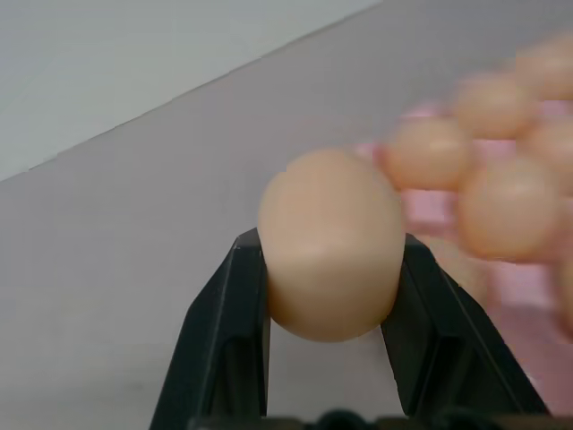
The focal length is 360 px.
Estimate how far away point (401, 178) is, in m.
0.154
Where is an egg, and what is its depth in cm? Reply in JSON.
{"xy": [333, 236], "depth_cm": 6.9}
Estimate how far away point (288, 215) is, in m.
0.075
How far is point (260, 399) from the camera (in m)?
0.068
